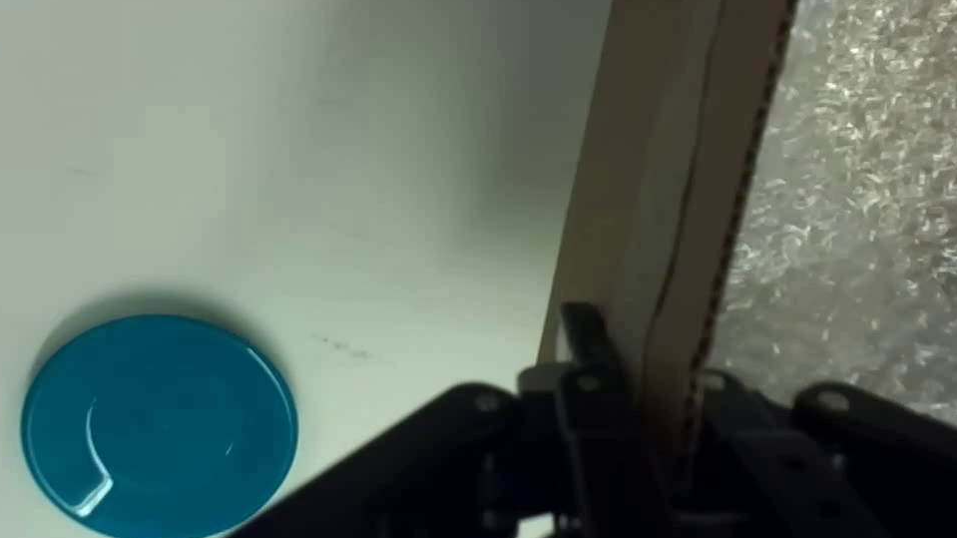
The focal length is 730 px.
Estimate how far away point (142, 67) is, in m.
0.249
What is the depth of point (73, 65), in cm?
24.5
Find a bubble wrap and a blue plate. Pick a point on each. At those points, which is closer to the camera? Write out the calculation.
Bubble wrap: pixel (915, 264), depth ≈ 21.7 cm
Blue plate: pixel (157, 410), depth ≈ 27.9 cm
Depths: 21.7 < 27.9
Answer: bubble wrap
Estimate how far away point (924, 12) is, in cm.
20.7
